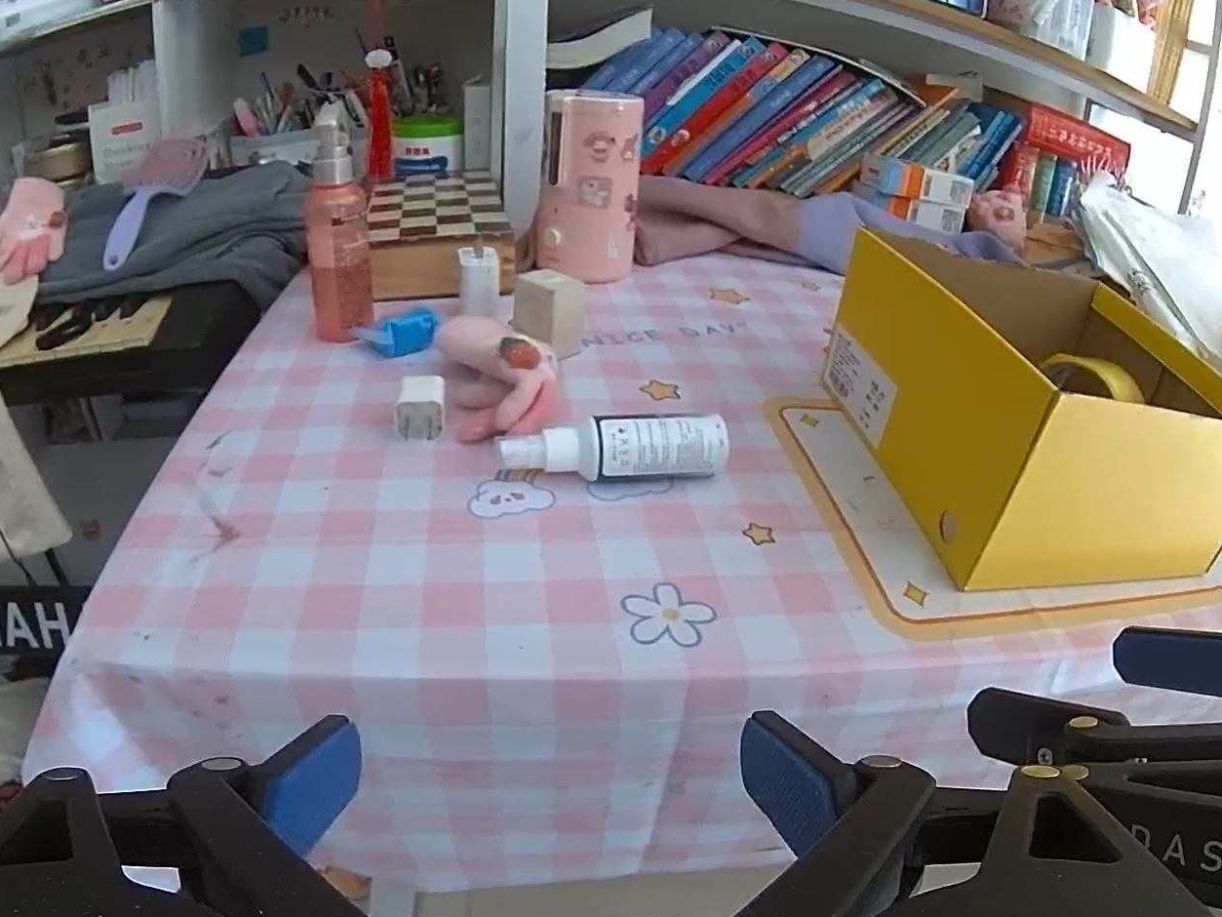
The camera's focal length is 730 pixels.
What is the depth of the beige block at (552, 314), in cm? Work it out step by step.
True size ~ 4.9 cm
Opposite edges: (512, 311), (584, 317)
Size in the image = sqrt((584 - 512)**2 + (317 - 311)**2) = 72 px
Depth = focal length * true size / size in the image = 730 * 4.9 / 72 = 49.7 cm
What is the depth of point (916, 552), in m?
0.35
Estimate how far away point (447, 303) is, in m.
0.54
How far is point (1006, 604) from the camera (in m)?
0.32
